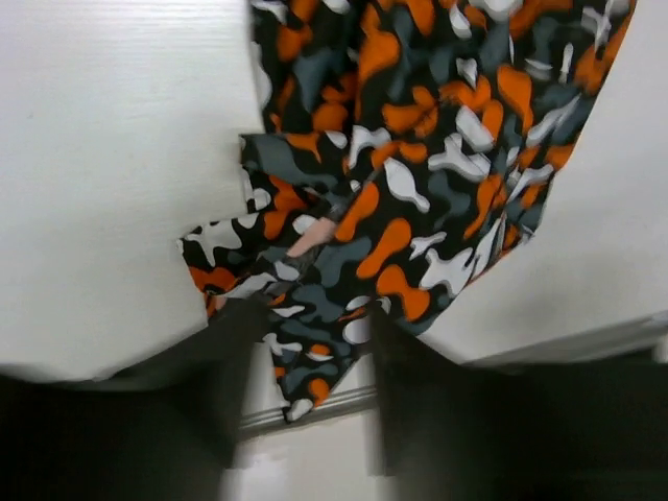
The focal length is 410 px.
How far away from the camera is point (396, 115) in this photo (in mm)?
283

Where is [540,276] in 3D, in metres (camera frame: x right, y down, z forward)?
(0.236, 0.024, 0.449)

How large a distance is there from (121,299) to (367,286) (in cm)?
20.0

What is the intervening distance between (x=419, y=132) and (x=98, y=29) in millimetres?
220

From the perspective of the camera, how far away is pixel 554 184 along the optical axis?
1.338 ft

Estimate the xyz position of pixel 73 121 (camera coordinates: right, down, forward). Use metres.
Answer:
(-0.173, -0.091, 0.278)

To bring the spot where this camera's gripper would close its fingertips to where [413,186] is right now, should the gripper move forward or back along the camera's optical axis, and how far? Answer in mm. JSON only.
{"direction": "forward", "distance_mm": 134}

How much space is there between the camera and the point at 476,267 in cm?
33.2

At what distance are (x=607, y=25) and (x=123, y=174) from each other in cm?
36.3

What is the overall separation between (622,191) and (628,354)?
246 millimetres

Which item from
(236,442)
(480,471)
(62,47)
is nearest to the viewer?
(480,471)

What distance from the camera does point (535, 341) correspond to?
19.17 inches

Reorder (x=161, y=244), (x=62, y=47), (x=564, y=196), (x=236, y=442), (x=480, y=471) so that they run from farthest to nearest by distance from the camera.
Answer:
(x=564, y=196) > (x=161, y=244) > (x=62, y=47) > (x=236, y=442) > (x=480, y=471)

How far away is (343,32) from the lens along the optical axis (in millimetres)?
279

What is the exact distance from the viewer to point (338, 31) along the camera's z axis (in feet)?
0.912

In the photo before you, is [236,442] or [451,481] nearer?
[451,481]

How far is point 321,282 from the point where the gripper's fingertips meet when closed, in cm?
14.8

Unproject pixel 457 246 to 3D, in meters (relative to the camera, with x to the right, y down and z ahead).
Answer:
(0.099, -0.006, 0.309)

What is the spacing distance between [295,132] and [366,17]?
88mm

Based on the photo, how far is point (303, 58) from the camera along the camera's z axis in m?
0.282

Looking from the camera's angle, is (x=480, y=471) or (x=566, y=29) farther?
(x=566, y=29)

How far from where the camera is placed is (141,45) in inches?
10.71

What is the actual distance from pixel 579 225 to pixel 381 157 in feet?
0.935

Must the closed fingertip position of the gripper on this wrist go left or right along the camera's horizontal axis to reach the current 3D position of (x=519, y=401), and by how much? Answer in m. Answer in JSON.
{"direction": "right", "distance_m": 0.021}

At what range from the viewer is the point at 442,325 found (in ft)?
1.432

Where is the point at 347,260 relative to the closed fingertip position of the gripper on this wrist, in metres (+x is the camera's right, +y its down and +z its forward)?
(0.020, -0.013, 0.143)

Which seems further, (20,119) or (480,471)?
(20,119)
